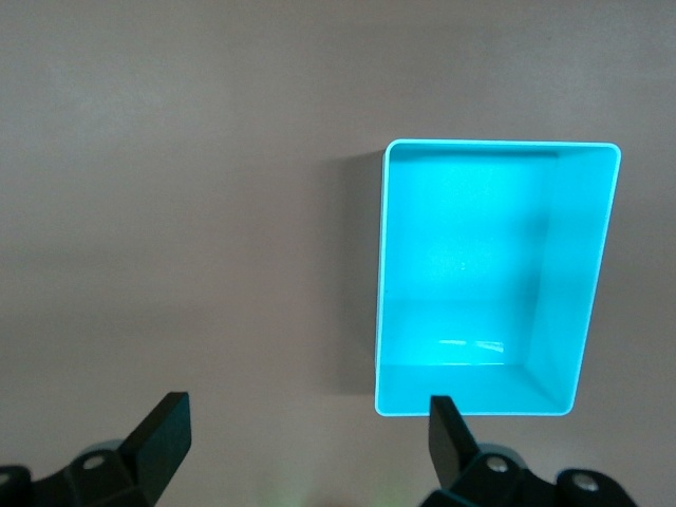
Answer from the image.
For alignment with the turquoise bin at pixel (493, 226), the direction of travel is right.
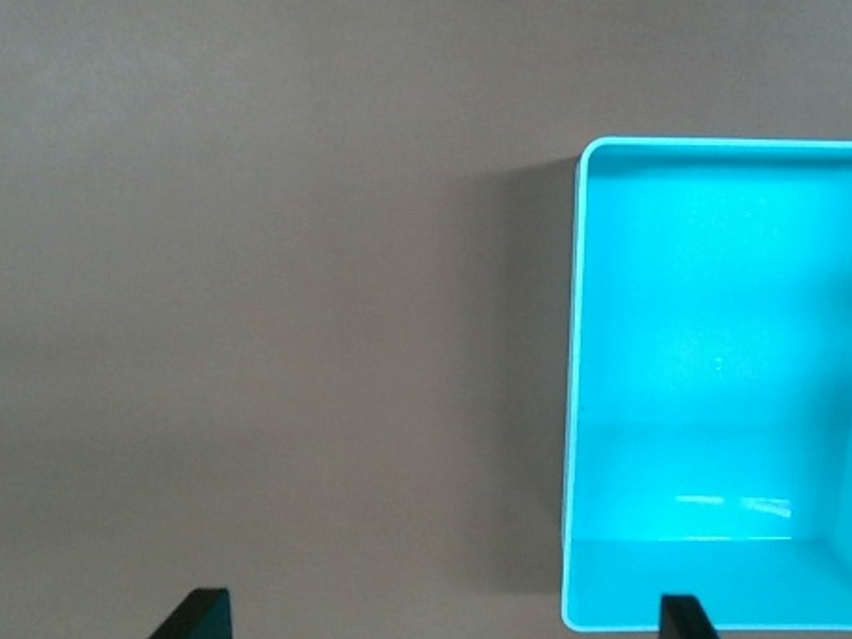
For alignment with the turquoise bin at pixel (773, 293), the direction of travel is right.
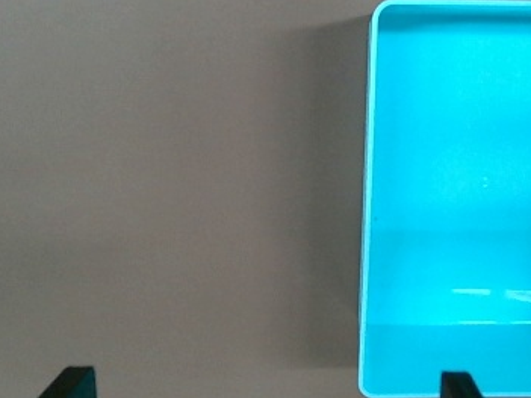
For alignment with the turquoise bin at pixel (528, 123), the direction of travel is right.
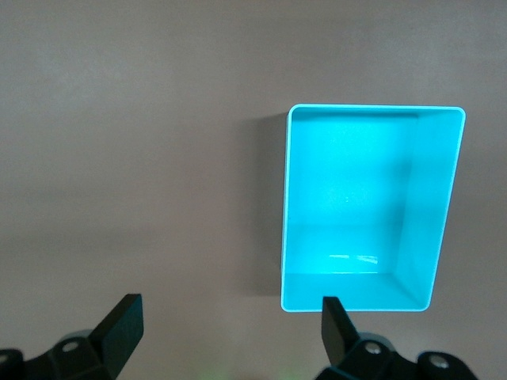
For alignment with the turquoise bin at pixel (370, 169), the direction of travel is right.
